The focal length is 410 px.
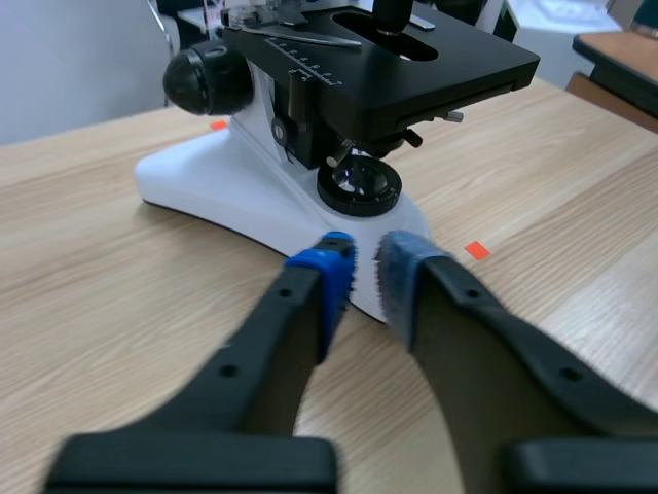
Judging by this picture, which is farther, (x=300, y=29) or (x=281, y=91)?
(x=281, y=91)

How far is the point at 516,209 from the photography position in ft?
1.436

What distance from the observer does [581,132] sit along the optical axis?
0.569m

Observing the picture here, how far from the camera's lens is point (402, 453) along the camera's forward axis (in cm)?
25.7

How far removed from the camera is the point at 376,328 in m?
0.319

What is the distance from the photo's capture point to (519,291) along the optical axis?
1.176 ft

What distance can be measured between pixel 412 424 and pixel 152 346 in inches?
7.55

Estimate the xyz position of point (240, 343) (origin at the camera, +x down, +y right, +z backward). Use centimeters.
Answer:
(1.6, -1.7, -7.3)

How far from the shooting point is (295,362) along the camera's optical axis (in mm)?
84

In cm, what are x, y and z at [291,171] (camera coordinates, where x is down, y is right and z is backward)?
(-6.7, -3.3, -32.7)

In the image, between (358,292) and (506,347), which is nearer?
(506,347)

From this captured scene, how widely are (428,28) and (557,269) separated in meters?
0.256

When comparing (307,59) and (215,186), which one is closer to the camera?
(307,59)

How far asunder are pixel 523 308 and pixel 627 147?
0.373 m

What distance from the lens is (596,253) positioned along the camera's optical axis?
401mm

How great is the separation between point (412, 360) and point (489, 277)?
0.120 metres

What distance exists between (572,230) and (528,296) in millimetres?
121

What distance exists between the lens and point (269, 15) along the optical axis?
9.17 inches

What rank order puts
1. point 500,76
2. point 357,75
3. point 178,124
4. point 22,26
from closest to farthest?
point 357,75 < point 500,76 < point 178,124 < point 22,26

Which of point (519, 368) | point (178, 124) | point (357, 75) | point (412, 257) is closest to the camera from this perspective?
point (519, 368)

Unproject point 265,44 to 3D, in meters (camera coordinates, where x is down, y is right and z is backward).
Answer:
(-0.113, -0.036, -0.217)

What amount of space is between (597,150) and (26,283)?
26.02 inches

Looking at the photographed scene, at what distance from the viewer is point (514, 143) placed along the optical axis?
0.533 meters
